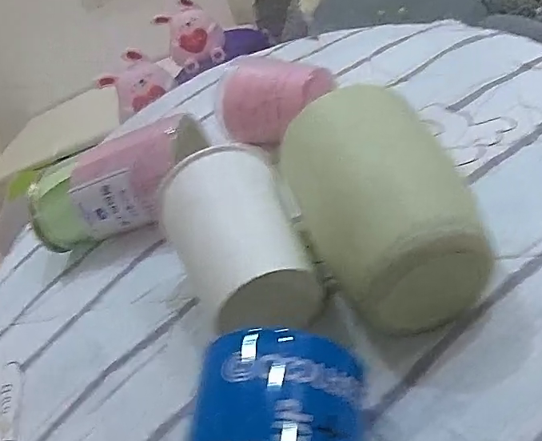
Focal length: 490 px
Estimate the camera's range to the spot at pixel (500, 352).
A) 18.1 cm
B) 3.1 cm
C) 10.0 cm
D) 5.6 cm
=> A) 18.1 cm
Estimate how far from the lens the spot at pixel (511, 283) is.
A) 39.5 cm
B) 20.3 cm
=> B) 20.3 cm
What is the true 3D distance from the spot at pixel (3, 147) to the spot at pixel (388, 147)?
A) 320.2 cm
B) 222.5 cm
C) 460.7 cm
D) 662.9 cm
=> B) 222.5 cm
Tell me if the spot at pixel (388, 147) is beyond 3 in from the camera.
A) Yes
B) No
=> A) Yes
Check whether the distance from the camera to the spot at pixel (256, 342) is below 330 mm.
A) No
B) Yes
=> B) Yes
